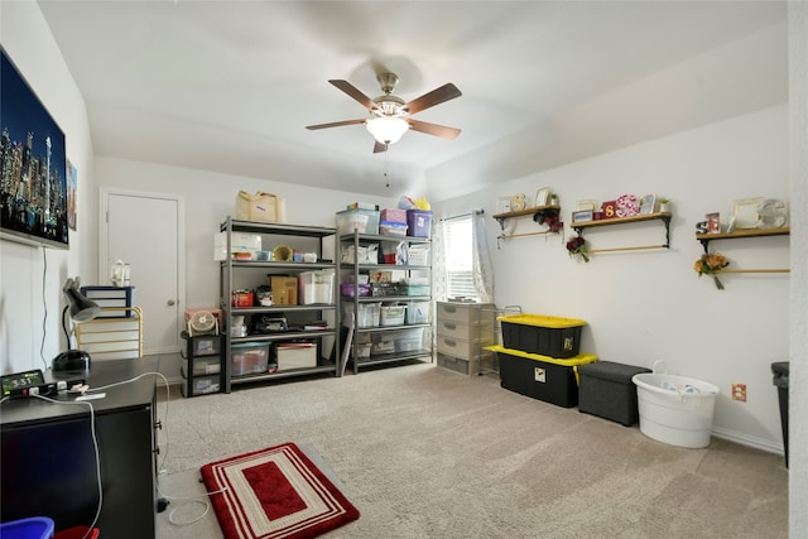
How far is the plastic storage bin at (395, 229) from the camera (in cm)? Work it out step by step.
Endpoints: (379, 227), (407, 229)
Real size ≈ 36.3 cm
Size in the image = √((407 - 379)² + (229 - 227)²) = 28 px
Focal length ≈ 370 px
Distance = focal length · real size / size in the image = 370 · 36.3 / 28 = 479.7 cm
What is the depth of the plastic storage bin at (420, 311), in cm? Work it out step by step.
Endpoints: (405, 313), (431, 313)
Real size ≈ 34.3 cm
Size in the image = 431 - 405 = 26 px
Distance = focal length · real size / size in the image = 370 · 34.3 / 26 = 488.1 cm
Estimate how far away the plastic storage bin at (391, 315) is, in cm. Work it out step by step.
Endpoints: (380, 315), (405, 315)
Real size ≈ 32.4 cm
Size in the image = 405 - 380 = 25 px
Distance = focal length · real size / size in the image = 370 · 32.4 / 25 = 479.5 cm
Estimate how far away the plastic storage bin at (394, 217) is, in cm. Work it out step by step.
Endpoints: (379, 215), (406, 216)
Real size ≈ 34.2 cm
Size in the image = √((406 - 379)² + (216 - 215)²) = 27 px
Distance = focal length · real size / size in the image = 370 · 34.2 / 27 = 468.7 cm
